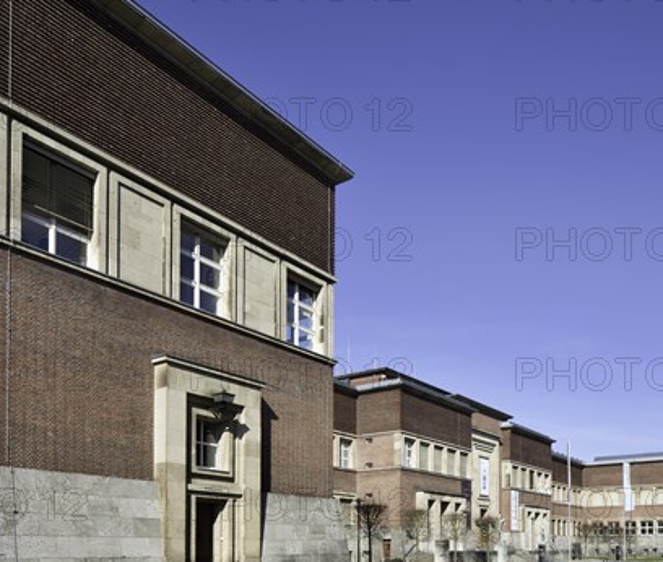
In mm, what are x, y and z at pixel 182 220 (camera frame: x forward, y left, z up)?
(27005, 3997, 1641)

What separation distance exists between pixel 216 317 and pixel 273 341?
10.2ft

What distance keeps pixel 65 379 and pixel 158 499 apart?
161 inches

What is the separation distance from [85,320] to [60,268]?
4.55 ft

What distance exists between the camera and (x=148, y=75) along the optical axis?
2628cm

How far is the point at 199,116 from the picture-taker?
28.1m

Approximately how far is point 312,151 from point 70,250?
11985mm

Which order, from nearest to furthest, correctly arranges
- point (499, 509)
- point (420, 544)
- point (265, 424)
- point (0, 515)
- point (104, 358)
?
point (0, 515) < point (104, 358) < point (265, 424) < point (420, 544) < point (499, 509)

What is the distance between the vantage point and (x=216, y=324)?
1088 inches

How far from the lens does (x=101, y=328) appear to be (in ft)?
77.0

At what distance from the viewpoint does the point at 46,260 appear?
21971mm

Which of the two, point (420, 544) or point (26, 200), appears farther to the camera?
point (420, 544)

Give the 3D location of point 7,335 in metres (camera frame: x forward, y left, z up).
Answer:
(20.78, 6.66, -1.11)

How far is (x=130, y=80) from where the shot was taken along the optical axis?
25.6 meters

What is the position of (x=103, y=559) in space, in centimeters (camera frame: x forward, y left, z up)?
(2223, 499, -608)

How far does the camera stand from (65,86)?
23.3 meters

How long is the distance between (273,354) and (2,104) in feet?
39.4

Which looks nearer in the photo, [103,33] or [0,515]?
[0,515]

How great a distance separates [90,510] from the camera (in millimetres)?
22278

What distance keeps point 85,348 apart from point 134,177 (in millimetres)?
4725

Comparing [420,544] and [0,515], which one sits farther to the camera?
[420,544]

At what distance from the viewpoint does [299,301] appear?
33.0 meters

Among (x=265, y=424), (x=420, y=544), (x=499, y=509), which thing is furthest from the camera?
(x=499, y=509)
